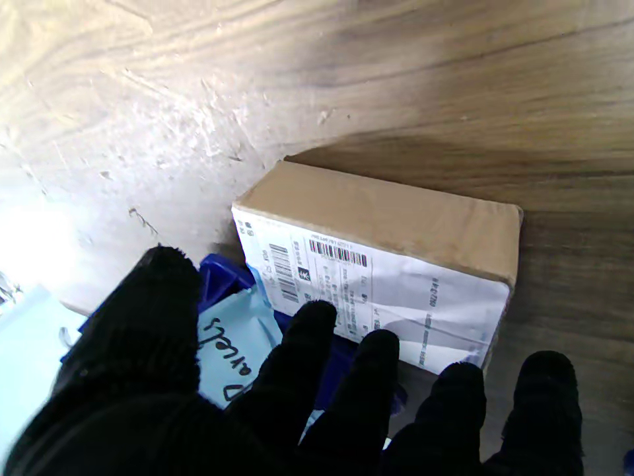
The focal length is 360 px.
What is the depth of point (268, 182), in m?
0.18
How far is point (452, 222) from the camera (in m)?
0.15
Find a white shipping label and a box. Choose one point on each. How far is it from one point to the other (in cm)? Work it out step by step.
White shipping label: at (395, 293), depth ≈ 14.0 cm
Box: at (389, 248), depth ≈ 12.9 cm
Gap in the image plane ≈ 1.8 cm
Depth gap = 14.0 − 12.9 = 1.1 cm
Distance = √(gap in the image plane² + depth gap²) = √(1.8² + 1.1²) = 2.1 cm
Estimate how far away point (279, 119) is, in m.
0.19
